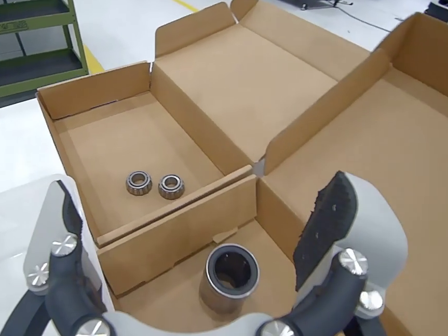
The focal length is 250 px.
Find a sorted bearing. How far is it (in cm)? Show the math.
Position in the image: (171, 185)
Opposite edges: (158, 186), (184, 186)
Span in the image = 184 - 158 = 26 px
Real span: about 3.7 cm
Distance = focal length * real span / span in the image = 250 * 3.7 / 26 = 35.6 cm
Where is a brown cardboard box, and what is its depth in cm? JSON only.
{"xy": [434, 121], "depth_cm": 23.6}
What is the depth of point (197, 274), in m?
0.29
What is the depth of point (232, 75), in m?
0.43
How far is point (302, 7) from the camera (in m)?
2.96
